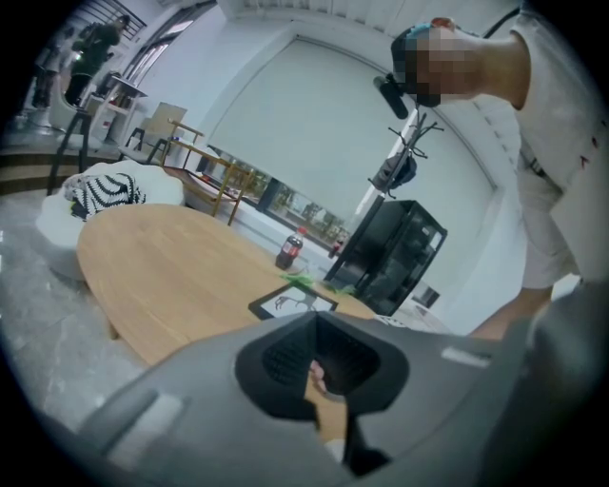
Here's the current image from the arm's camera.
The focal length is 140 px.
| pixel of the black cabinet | (390, 258) |
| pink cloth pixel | not visible |
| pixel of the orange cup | no orange cup in this image |
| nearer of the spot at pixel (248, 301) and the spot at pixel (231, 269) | the spot at pixel (248, 301) |
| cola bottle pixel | (287, 252) |
